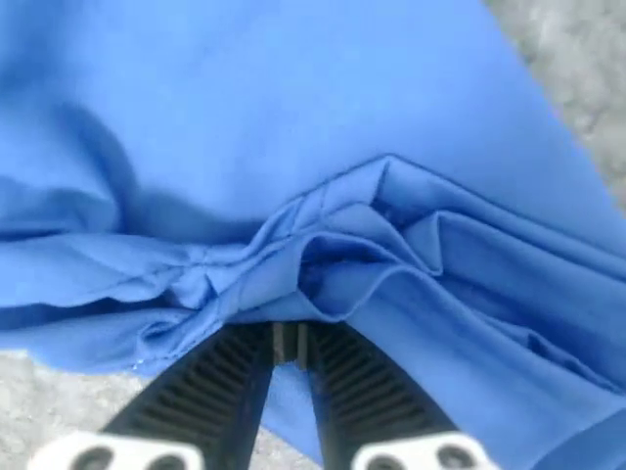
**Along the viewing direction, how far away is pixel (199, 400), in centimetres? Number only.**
8.9

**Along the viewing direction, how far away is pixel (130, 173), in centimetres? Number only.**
10.7

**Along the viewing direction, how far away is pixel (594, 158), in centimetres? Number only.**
10.2

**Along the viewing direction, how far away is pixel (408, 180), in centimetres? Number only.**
10.1

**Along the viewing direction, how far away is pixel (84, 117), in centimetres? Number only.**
10.1

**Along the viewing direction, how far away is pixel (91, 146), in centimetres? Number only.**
10.3

